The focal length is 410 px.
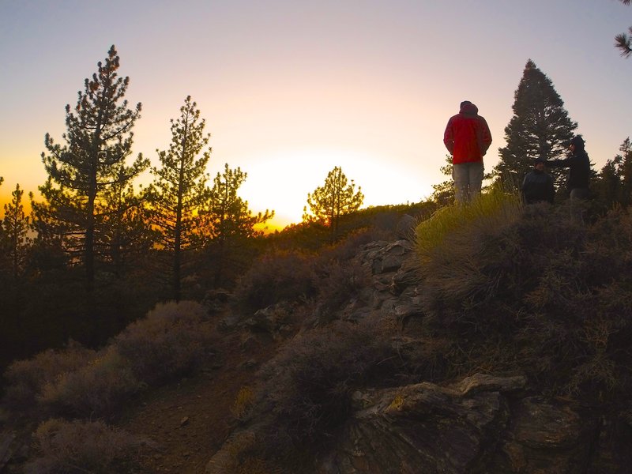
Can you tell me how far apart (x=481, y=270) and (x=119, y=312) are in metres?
17.2

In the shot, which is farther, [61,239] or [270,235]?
[270,235]

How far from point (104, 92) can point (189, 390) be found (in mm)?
15380

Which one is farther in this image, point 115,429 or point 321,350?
point 115,429

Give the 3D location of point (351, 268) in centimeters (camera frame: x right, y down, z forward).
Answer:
(71, 64, 827)

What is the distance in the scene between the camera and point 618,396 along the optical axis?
352cm

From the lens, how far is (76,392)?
7812 millimetres

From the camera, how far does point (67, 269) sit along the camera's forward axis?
1791cm

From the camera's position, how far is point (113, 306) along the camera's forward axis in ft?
58.9

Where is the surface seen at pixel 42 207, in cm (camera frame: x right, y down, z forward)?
(-1135, -123, 1706)

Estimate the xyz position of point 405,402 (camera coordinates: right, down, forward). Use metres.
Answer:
(0.86, 1.59, 3.95)

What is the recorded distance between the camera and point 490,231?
4910mm

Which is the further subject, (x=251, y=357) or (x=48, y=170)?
(x=48, y=170)

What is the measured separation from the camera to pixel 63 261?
1753 cm

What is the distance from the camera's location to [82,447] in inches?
220

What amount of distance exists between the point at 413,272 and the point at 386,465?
3387 millimetres

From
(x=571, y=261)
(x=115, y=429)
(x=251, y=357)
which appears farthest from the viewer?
(x=251, y=357)

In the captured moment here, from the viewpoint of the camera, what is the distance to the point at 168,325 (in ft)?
33.2

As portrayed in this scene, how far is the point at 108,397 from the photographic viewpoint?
24.5 feet

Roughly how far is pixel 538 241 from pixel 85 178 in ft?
58.2

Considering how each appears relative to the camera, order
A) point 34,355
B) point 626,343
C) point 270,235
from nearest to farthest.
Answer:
1. point 626,343
2. point 34,355
3. point 270,235

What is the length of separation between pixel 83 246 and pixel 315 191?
1156 cm

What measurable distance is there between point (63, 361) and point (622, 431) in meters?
12.9
